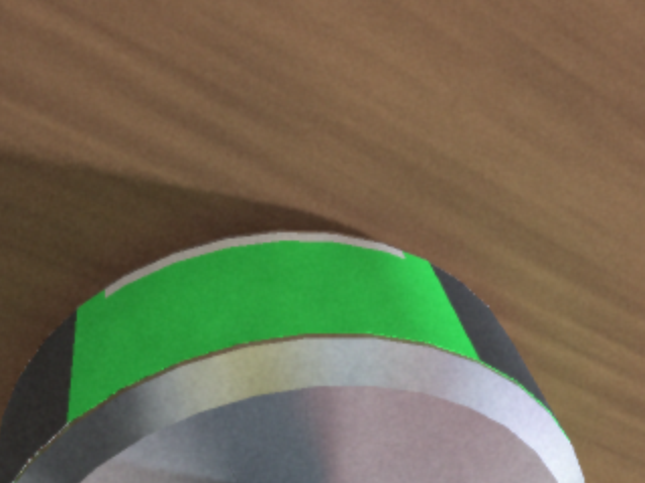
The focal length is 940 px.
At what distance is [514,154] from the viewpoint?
0.453 feet

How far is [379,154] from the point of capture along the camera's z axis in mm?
135

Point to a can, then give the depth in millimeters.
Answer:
(253, 433), 109 millimeters

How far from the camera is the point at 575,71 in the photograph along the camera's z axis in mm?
133

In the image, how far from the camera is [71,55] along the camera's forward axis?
12.2cm

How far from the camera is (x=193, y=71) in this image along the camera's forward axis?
0.12m

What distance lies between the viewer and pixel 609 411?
0.547 ft

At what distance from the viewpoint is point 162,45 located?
0.403 ft

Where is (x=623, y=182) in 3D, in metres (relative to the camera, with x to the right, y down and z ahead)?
(0.047, -0.009, 0.144)

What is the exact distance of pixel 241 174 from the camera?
0.436 ft
